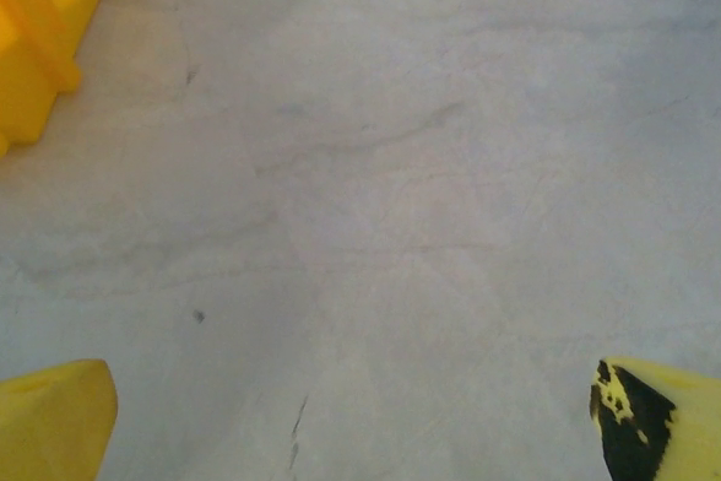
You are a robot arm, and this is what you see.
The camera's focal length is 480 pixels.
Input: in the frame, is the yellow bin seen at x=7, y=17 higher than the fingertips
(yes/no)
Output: Yes
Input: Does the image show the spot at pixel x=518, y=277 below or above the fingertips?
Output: Above
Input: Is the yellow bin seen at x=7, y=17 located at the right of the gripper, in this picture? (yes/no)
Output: No
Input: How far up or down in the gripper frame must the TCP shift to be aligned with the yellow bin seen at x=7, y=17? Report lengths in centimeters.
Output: Up: 6 cm
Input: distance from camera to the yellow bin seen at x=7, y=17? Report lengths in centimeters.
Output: Roughly 17 cm
